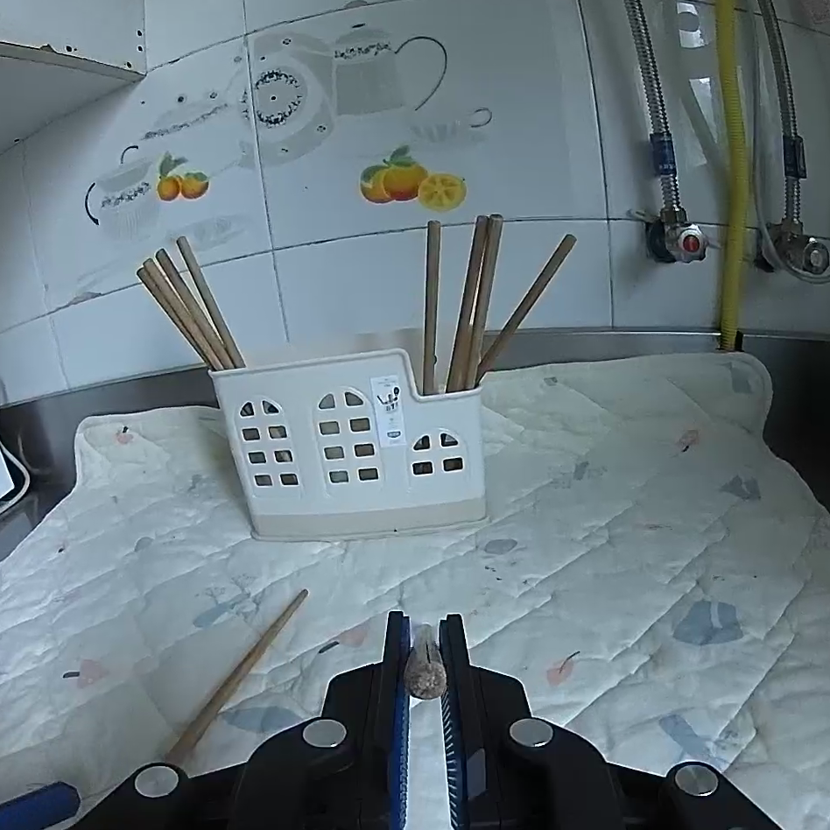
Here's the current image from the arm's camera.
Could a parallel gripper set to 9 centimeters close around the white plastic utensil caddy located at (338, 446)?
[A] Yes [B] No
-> B
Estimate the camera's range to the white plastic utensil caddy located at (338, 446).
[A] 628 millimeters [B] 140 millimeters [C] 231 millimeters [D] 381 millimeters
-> D
